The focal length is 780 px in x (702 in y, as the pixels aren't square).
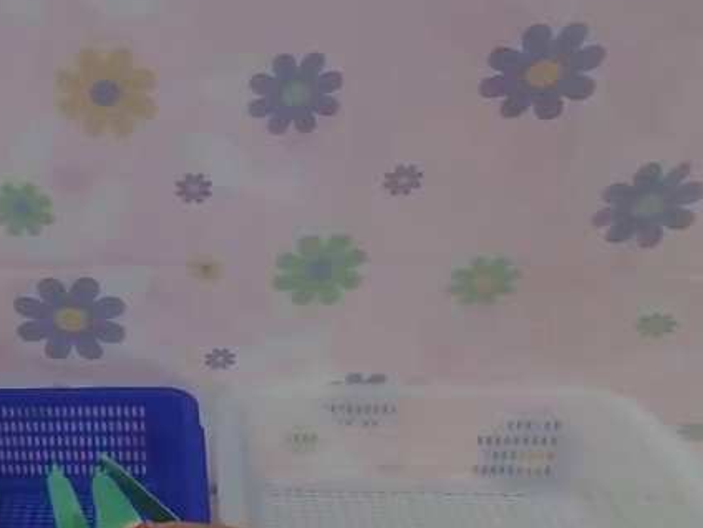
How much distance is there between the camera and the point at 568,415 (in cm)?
78.0

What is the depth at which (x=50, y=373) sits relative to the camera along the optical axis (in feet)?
2.235

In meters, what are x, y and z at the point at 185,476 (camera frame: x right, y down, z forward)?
(-0.120, 0.183, 0.600)

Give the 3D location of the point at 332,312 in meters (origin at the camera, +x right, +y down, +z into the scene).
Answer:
(-0.014, 0.044, 0.700)

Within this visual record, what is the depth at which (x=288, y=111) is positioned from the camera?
0.602 m

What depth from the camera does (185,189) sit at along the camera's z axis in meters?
0.609

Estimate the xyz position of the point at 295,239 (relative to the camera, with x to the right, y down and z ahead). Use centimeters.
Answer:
(-4.3, -2.2, 65.7)

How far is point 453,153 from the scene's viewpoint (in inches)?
25.16

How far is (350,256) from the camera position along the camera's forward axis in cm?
67.7

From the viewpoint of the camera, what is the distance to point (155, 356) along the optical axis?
27.25 inches

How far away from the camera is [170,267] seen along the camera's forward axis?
0.647 meters

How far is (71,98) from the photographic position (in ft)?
1.807
